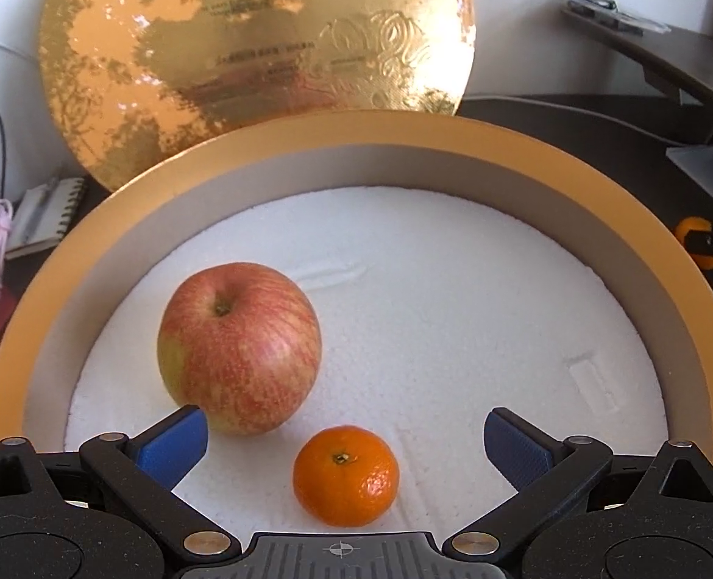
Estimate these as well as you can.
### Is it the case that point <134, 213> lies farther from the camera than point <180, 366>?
Yep.

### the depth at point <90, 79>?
The depth of point <90, 79> is 28 centimeters.

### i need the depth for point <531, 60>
The camera is separated from point <531, 60> by 50 centimeters.

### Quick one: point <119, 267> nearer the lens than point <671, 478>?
Nope.

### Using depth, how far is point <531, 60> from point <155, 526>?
The distance of point <531, 60> from point <155, 526> is about 60 centimeters.

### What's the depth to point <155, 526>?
Looking through the camera, point <155, 526> is about 6 centimeters away.

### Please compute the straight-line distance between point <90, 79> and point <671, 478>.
The real-world distance between point <90, 79> and point <671, 478> is approximately 40 centimeters.

